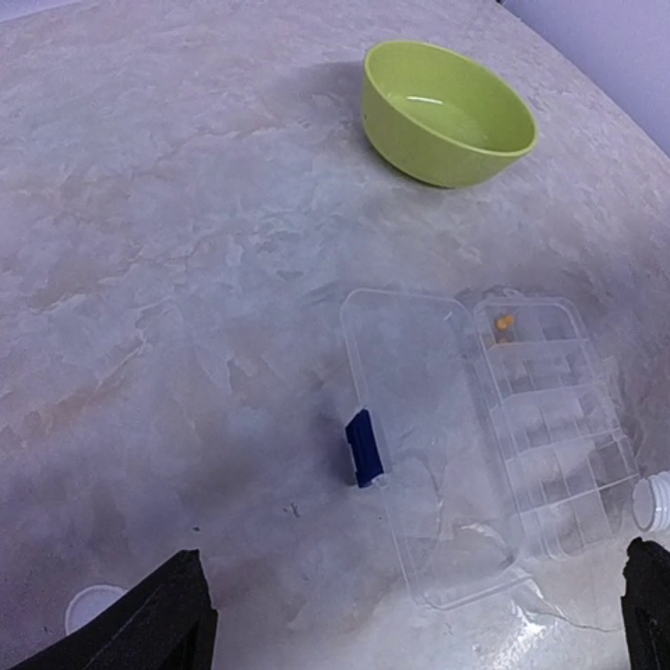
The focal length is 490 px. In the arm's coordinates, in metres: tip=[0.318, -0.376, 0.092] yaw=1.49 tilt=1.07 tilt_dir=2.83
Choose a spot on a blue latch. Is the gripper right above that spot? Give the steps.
Blue latch: pixel (365, 447)
Spot straight below the gripper: (326, 594)
Offset right in the image ≈ 0.010 m
Offset up in the image ≈ 0.054 m
Image right, in the arm's axes = (cos(yaw), sin(yaw)) = (cos(1.49), sin(1.49)) = (0.081, 0.997)
Image up, in the arm's axes = (-sin(yaw), cos(yaw)) = (-0.997, 0.081)
Move = offset right × image right + offset up × image up = 0.010 × (0.081, 0.997) + 0.054 × (-0.997, 0.081) = (-0.053, 0.014) m
Goal = tip + move = (0.318, -0.376) + (-0.053, 0.014) = (0.265, -0.362) m
Length of the move = √((-0.053)² + 0.014²) = 0.055 m
Lined up (within 0.02 m)? 0.055 ≥ 0.02, so no
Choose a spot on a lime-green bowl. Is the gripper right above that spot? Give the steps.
Lime-green bowl: pixel (447, 113)
Spot straight below the gripper: (326, 594)
Offset right in the image ≈ 0.057 m
Offset up in the image ≈ 0.291 m
Image right, in the arm's axes = (cos(yaw), sin(yaw)) = (cos(1.49), sin(1.49)) = (0.081, 0.997)
Image up, in the arm's axes = (-sin(yaw), cos(yaw)) = (-0.997, 0.081)
Move = offset right × image right + offset up × image up = 0.057 × (0.081, 0.997) + 0.291 × (-0.997, 0.081) = (-0.286, 0.080) m
Goal = tip + move = (0.318, -0.376) + (-0.286, 0.080) = (0.032, -0.296) m
Length of the move = √((-0.286)² + 0.080²) = 0.297 m
Lined up (within 0.02 m)? 0.297 ≥ 0.02, so no
